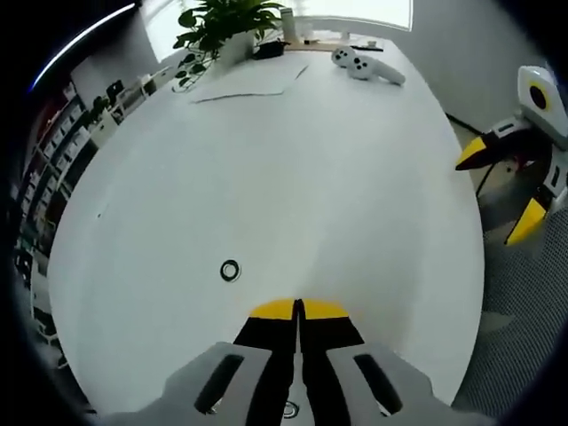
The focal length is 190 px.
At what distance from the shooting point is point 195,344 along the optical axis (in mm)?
120

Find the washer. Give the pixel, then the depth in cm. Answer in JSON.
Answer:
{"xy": [231, 272], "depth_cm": 15.2}

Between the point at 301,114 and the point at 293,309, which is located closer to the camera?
the point at 293,309

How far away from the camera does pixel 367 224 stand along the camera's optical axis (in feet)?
0.521

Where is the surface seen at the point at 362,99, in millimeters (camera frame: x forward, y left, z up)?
(263, -116, 201)

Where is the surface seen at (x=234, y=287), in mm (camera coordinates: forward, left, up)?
(145, 51, -59)

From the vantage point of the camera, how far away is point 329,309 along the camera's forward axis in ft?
0.298

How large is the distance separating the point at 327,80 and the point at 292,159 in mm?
257

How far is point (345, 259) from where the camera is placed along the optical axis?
0.481 feet

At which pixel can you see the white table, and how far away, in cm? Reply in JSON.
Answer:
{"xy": [337, 178], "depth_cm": 18.5}

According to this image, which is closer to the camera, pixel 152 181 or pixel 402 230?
pixel 402 230

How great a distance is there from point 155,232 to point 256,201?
135 millimetres

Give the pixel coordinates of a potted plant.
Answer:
(221,27)

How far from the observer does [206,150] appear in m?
0.237

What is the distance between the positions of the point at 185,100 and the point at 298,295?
538 millimetres

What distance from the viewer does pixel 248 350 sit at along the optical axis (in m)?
0.058

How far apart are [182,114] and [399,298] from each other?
50.3cm

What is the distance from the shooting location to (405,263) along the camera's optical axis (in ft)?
0.450

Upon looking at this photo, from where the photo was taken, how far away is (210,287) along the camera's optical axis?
0.480 feet

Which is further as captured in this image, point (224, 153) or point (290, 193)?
point (224, 153)
